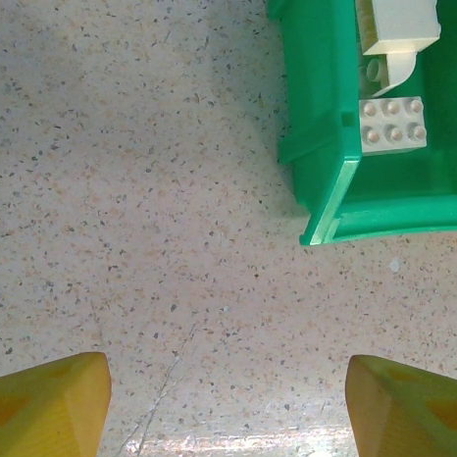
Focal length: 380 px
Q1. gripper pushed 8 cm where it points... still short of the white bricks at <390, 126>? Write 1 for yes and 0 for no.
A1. 1

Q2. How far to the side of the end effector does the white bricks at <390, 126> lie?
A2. Right: 3.9 in

